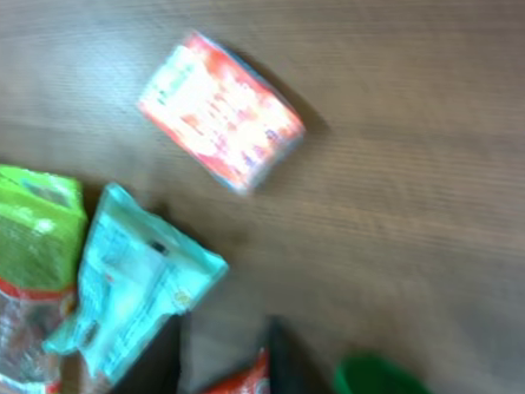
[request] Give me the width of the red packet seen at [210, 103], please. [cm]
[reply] 5.1 centimeters
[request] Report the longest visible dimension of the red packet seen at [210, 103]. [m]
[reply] 0.080 meters
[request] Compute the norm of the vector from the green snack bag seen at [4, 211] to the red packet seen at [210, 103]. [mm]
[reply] 158 millimeters
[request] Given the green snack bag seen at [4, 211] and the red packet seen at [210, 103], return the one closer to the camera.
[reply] The red packet
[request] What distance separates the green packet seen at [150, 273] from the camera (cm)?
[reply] 20.7 centimeters
